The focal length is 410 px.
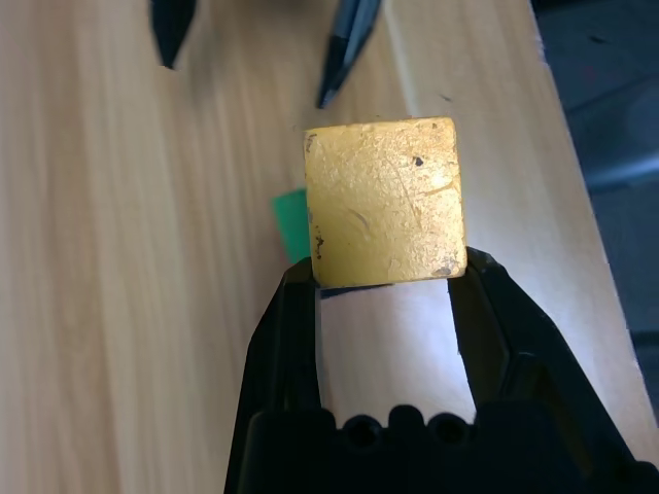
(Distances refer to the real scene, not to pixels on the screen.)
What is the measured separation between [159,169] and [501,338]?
25.2 cm

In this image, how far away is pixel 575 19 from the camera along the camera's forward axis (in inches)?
41.46

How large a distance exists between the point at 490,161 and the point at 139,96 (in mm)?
239

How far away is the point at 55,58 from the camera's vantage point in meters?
0.290

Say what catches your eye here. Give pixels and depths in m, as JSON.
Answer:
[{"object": "yellow block", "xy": [387, 201], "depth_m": 0.098}]

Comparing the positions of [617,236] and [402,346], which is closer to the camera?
[402,346]

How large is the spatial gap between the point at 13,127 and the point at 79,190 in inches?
2.88

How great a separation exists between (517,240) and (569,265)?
0.107 ft

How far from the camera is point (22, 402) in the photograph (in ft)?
0.843

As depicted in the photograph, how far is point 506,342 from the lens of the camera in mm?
80

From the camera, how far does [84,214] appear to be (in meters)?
0.272

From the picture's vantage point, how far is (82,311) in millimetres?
262

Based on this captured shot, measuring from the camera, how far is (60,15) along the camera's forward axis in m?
0.294

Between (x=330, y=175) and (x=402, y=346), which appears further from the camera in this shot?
(x=402, y=346)

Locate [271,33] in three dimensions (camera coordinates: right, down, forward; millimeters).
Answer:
(-40, -147, 276)

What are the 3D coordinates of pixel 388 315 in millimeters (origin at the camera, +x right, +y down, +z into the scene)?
(35, 40, 242)

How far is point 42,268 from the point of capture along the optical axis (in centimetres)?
26.9

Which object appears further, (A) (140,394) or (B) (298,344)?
(A) (140,394)
